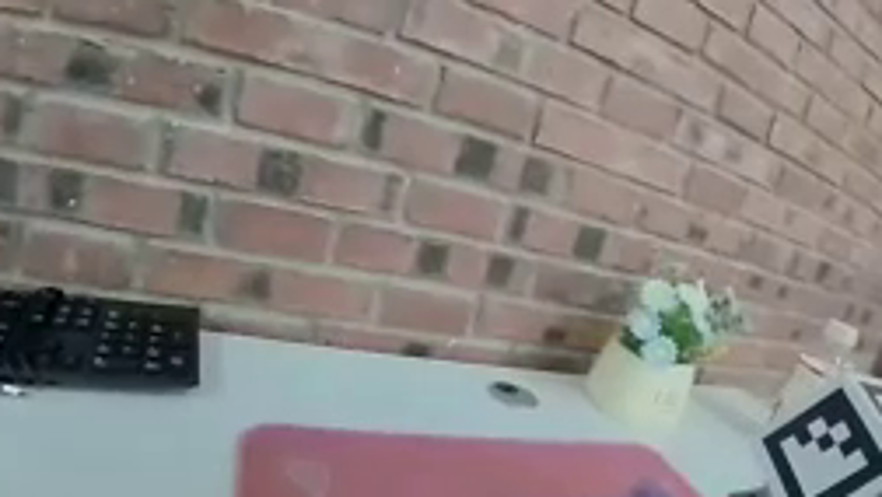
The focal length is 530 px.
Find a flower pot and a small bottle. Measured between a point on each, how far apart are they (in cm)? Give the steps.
Flower pot: pixel (642, 393), depth ≈ 58.8 cm
Small bottle: pixel (820, 362), depth ≈ 60.9 cm
Offset across the image ≈ 24.1 cm
Depth offset = 60.9 - 58.8 = 2.1 cm
Straight-line distance = sqrt(offset across the image^2 + depth offset^2) = sqrt(24.1^2 + 2.1^2) = 24.2 cm
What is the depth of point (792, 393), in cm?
62.4
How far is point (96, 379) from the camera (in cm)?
32.7
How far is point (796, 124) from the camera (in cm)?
74.5
